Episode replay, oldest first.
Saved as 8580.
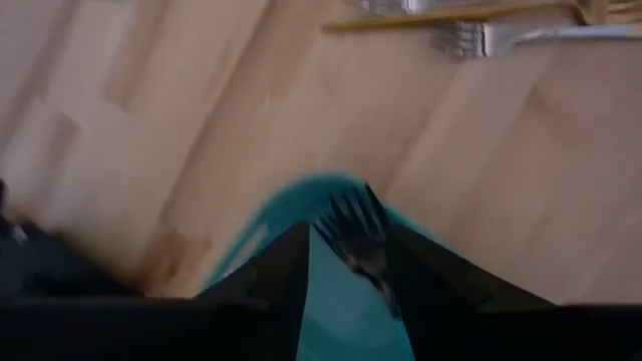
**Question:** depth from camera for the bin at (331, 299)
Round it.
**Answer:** 23 cm

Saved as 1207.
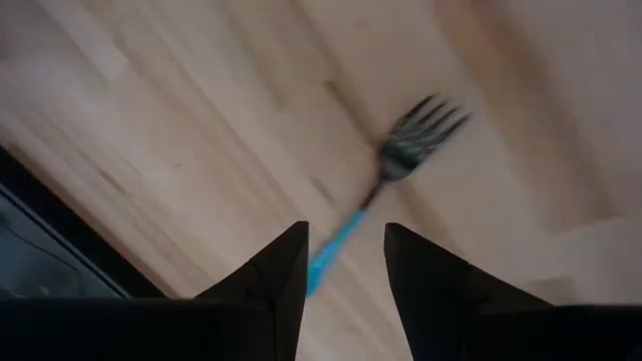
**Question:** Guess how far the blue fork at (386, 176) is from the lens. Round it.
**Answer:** 17 cm

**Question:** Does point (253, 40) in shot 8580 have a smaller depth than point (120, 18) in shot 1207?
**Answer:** No

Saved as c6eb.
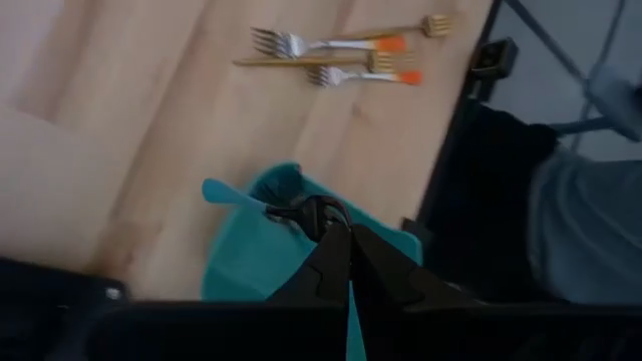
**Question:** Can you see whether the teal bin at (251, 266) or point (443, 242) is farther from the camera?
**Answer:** Point (443, 242)

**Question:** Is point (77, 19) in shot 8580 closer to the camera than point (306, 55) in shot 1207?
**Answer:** No

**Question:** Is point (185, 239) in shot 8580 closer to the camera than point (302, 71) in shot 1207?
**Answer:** No

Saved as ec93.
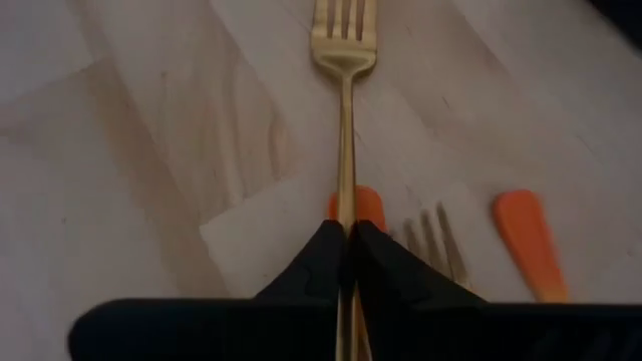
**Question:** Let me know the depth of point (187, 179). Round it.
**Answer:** 11 cm

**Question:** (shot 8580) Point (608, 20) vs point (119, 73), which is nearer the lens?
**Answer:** Point (608, 20)

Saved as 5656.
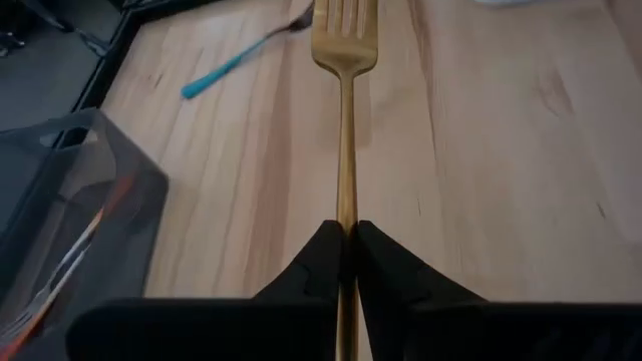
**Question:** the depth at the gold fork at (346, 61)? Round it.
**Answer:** 12 cm

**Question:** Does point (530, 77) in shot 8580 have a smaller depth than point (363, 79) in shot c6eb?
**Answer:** Yes

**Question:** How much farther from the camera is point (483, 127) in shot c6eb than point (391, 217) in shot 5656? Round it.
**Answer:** 27 cm

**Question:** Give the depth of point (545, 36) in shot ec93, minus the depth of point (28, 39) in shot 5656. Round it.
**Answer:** -277 cm

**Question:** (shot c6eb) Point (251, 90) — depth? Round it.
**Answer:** 33 cm

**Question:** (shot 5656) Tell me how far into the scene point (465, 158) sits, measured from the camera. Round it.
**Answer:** 23 cm

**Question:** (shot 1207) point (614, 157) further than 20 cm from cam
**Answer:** No

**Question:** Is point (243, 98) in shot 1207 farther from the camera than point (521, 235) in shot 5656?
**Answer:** No

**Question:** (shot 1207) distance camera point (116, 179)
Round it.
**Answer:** 22 cm

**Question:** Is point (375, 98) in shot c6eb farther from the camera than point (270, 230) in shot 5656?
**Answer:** Yes

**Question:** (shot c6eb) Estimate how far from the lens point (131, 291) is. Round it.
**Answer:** 30 cm

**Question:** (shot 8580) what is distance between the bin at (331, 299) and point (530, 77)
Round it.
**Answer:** 20 cm

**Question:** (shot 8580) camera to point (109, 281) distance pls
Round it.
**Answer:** 24 cm

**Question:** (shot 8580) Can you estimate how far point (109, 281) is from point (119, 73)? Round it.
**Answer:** 16 cm

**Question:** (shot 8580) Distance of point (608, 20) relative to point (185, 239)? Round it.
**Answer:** 32 cm

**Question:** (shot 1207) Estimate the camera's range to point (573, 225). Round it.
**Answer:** 15 cm

